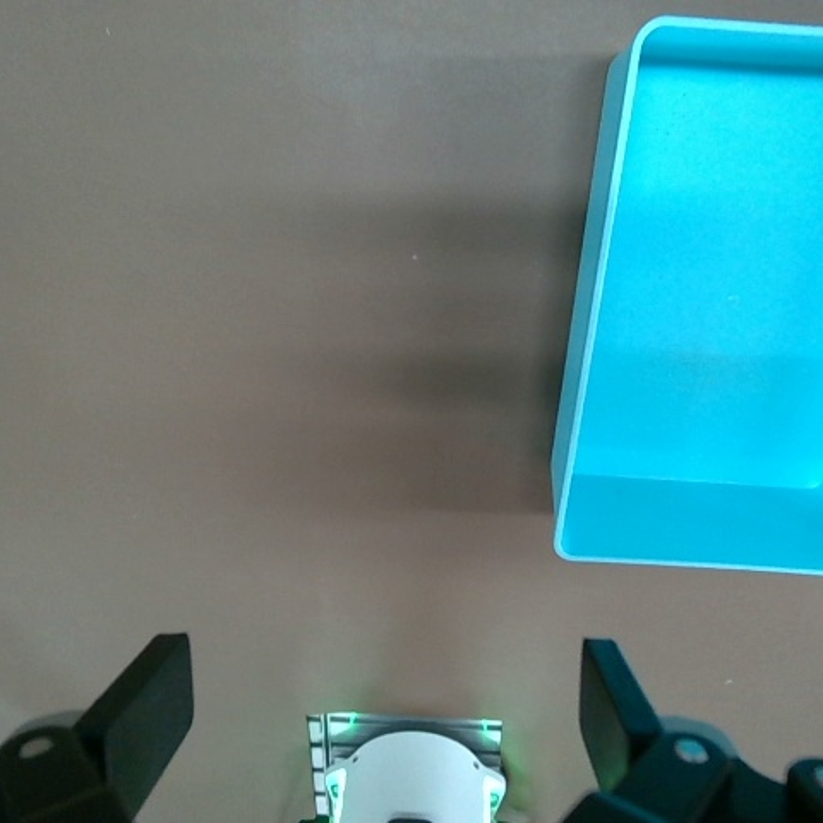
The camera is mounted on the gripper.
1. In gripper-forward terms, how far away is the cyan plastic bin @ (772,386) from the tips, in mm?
About 337 millimetres, forward only.
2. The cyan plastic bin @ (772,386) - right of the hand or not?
Yes.
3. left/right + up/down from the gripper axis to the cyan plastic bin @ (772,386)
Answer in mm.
Move the gripper 267 millimetres to the right and 41 millimetres up.
